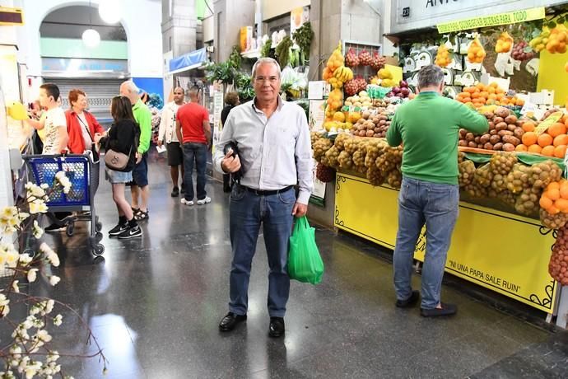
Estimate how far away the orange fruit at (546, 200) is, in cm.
294.7
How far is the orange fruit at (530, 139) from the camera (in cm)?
343.6
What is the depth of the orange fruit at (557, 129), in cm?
327.1
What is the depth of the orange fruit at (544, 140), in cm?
332.0
